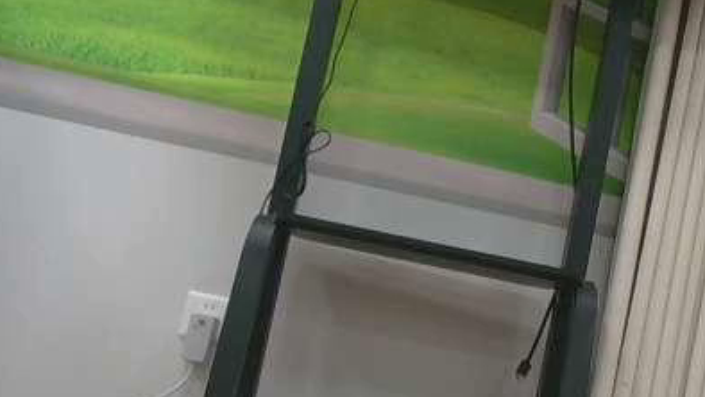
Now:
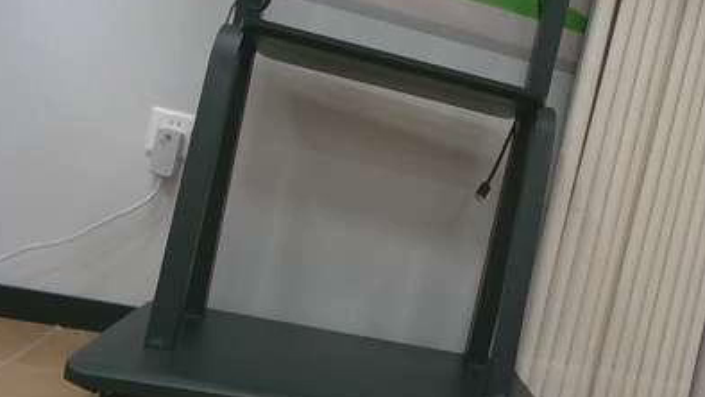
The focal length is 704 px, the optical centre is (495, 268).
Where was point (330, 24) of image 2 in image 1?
[365, 202]
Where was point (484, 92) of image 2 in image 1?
[520, 273]
